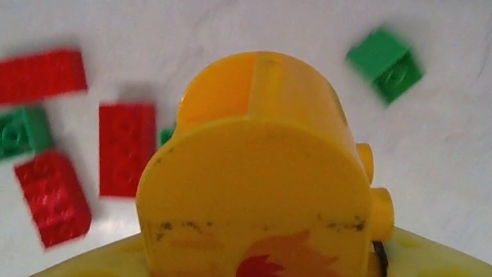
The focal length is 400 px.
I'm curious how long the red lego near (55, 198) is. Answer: Approximately 6.1 centimetres.
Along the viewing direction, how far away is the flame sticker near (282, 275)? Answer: Approximately 6.8 centimetres.
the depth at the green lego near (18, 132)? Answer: Approximately 27.2 centimetres.
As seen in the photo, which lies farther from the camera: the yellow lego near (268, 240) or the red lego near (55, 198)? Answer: The red lego.
